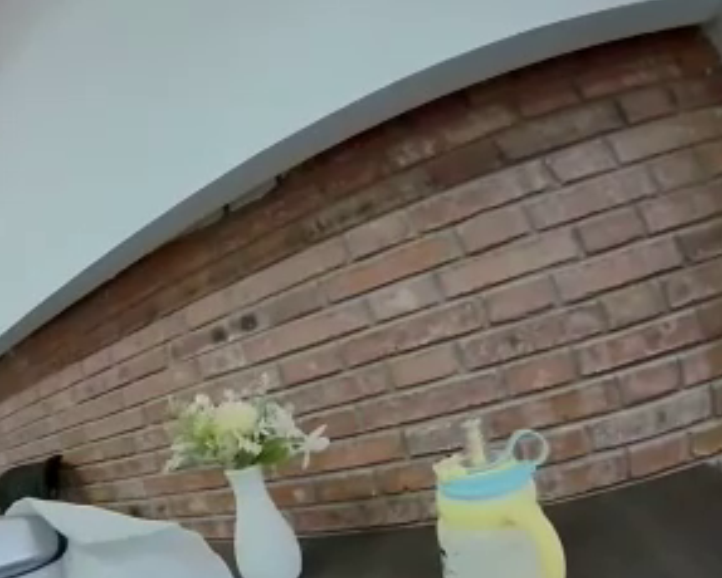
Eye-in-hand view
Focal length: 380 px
Is the gap between the camera and the tissue at pixel <101, 539> smaller than 200 millimeters? Return JSON. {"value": true}
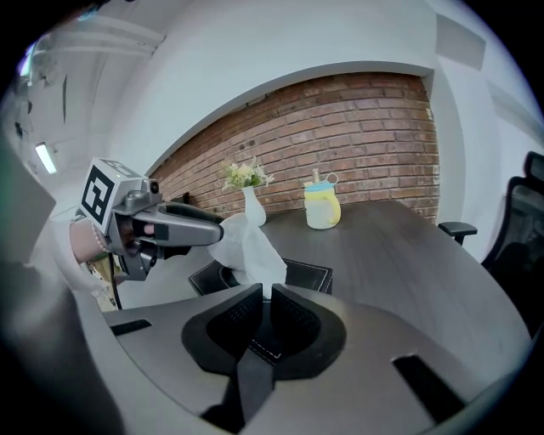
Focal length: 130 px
Is the gap between the camera and the tissue box at pixel <308, 274> smaller than 100 millimeters? Return JSON. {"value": false}
